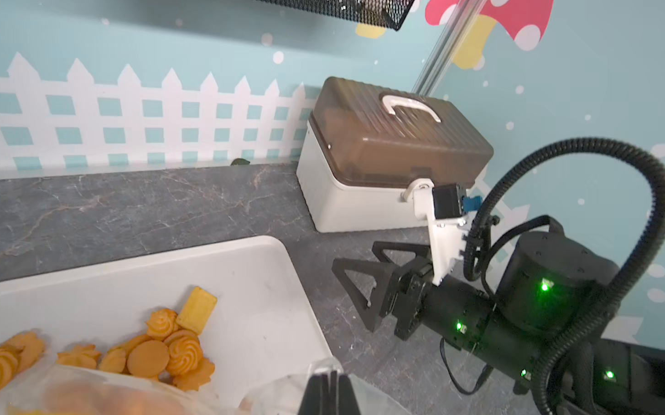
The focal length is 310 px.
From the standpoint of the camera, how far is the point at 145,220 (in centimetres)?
47.6

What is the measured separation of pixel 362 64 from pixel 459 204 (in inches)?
19.28

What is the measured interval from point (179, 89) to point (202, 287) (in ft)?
1.046

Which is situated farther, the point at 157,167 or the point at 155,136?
the point at 157,167

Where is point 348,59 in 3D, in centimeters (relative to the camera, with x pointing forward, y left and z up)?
(65.7, -3.2, 29.0)

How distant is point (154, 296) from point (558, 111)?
2.382ft

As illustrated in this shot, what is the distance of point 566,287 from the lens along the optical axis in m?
0.215

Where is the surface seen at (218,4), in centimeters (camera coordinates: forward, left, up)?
(47.6, 17.6, 28.9)

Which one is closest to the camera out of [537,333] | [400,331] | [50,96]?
[537,333]

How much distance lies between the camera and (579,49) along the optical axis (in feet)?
1.782

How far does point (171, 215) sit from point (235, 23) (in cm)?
31.1

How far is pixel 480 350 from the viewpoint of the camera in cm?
27.7

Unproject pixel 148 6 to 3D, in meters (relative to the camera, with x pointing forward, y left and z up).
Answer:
(0.432, 0.259, 0.263)

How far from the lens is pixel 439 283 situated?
299 mm

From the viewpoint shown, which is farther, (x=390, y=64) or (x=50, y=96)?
(x=390, y=64)

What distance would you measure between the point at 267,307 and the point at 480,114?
1.948 ft

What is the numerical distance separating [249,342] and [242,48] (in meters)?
0.449

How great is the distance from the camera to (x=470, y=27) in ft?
2.291

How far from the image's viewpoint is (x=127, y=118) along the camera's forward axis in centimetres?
51.1

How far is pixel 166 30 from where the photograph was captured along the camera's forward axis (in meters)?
0.462

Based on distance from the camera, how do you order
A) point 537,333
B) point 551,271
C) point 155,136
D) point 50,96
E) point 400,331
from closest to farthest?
point 551,271, point 537,333, point 400,331, point 50,96, point 155,136

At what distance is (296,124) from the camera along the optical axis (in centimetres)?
70.3

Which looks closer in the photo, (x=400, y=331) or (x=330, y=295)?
(x=400, y=331)
